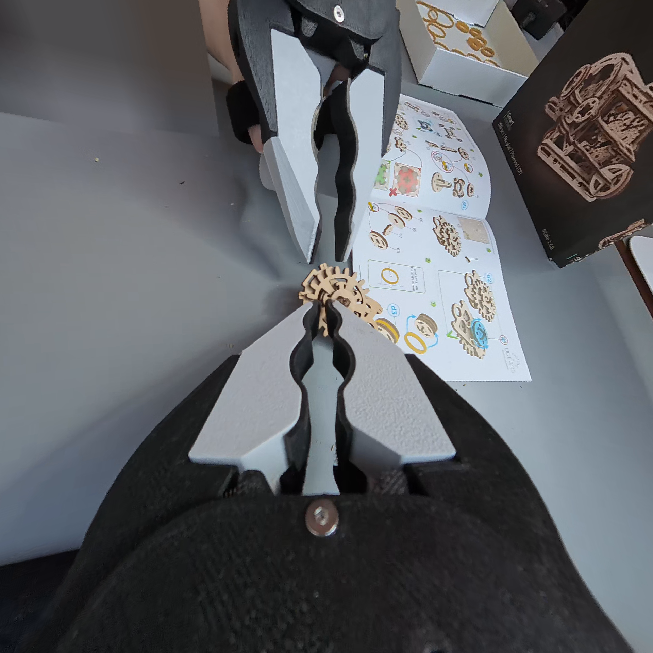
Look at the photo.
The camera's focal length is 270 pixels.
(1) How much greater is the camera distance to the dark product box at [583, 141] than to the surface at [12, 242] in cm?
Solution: 9.5 centimetres
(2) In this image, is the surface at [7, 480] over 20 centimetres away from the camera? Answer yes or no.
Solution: no
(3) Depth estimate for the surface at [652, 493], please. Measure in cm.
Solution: 20.8 centimetres
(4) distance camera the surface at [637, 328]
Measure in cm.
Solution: 27.4 centimetres
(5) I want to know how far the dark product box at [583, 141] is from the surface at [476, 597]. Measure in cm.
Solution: 34.8 centimetres
